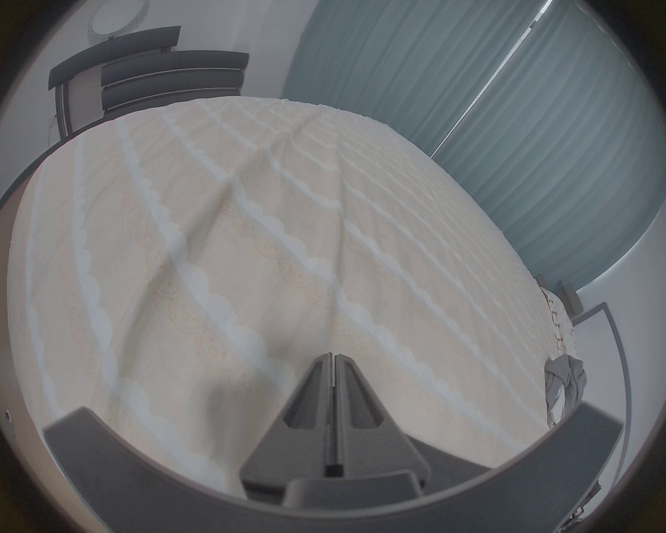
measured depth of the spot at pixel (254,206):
15 cm.
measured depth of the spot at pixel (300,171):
21 cm.
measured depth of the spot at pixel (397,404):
11 cm.
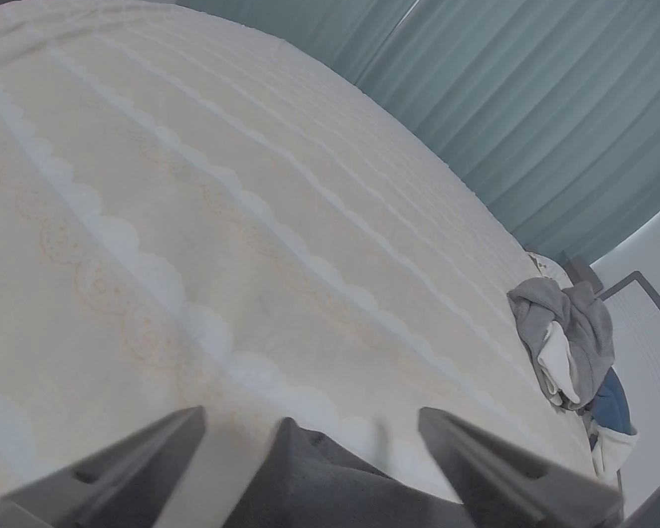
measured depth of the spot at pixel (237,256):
12 cm.
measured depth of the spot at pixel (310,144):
26 cm.
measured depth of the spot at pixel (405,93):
124 cm.
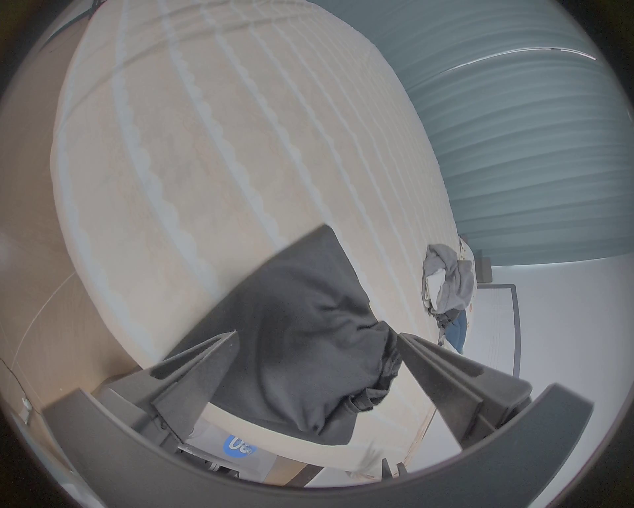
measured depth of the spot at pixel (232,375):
12 cm.
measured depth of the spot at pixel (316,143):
22 cm.
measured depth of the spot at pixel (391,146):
38 cm.
